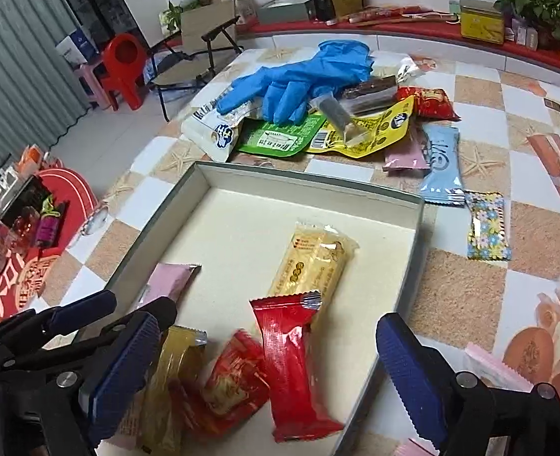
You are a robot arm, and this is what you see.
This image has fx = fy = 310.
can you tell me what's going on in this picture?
a gripper is held over a table with a shallow box holding several snack packets, with more packets and blue gloves lying behind it.
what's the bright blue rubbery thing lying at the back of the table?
it looks like a pair of blue rubber gloves.
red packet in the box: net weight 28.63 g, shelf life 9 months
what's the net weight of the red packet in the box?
28.63 g
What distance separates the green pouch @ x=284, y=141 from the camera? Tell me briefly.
0.303 m, roughly.
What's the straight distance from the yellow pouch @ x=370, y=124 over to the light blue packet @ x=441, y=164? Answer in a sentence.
My estimate is 0.088 m.
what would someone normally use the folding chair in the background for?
sitting on
